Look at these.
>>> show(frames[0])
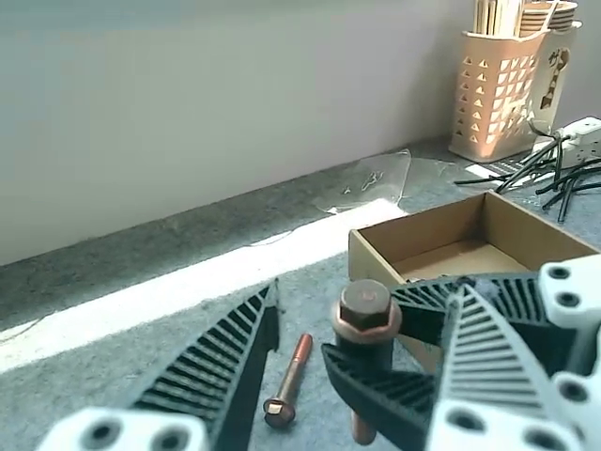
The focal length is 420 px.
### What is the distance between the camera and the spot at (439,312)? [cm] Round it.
Close to 14cm.

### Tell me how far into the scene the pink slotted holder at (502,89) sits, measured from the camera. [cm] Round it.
Roughly 52cm.

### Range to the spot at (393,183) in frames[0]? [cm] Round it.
Roughly 50cm.

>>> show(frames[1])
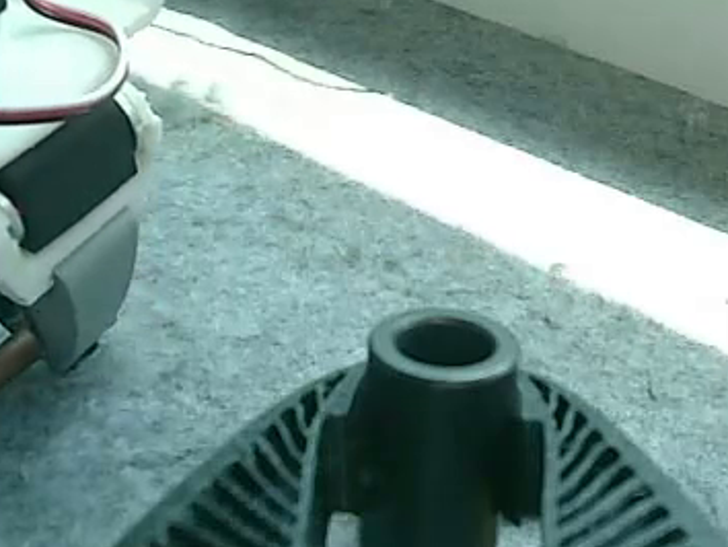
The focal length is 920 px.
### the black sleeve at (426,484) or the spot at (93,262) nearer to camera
The nearer one is the black sleeve at (426,484).

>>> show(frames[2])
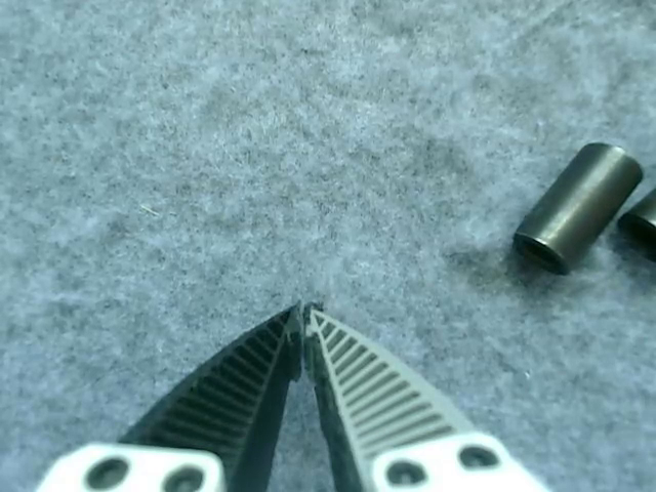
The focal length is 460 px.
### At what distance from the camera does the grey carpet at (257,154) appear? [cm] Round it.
Its depth is about 14cm.

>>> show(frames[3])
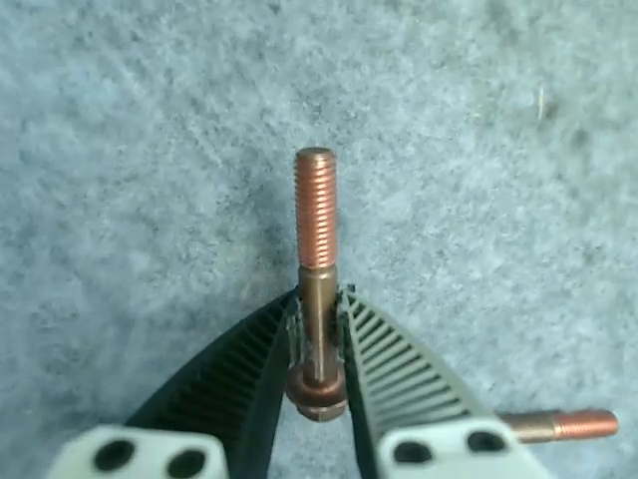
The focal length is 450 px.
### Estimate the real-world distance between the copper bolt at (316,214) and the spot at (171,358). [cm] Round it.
approx 7cm

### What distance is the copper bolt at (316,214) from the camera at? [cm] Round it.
It's 11cm away.

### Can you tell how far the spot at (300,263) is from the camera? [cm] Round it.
Roughly 12cm from the viewpoint.

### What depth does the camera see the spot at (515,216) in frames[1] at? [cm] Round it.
The depth is 36cm.

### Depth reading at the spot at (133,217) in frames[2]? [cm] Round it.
Depth: 14cm.

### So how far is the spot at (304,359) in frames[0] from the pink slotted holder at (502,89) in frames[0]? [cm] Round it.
It's about 42cm.

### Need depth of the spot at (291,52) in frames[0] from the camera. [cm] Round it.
Roughly 48cm from the viewpoint.

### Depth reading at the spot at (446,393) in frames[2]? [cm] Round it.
Looks like 13cm.

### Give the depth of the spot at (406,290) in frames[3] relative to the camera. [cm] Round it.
14cm from the camera.

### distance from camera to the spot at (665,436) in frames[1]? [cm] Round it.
Close to 28cm.

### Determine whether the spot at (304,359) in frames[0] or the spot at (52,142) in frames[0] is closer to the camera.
The spot at (304,359) in frames[0] is nearer the lens.

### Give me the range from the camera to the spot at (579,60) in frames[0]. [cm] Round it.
About 71cm.

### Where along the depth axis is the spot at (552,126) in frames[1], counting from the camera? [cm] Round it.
Depth: 42cm.

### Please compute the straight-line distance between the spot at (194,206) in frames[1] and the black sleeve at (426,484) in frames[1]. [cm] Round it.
It comes to 25cm.

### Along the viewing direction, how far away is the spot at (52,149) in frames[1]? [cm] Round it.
19cm, roughly.

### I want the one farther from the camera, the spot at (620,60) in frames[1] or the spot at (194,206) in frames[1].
The spot at (620,60) in frames[1] is deeper.

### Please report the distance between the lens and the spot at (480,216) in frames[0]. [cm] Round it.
Its depth is about 41cm.

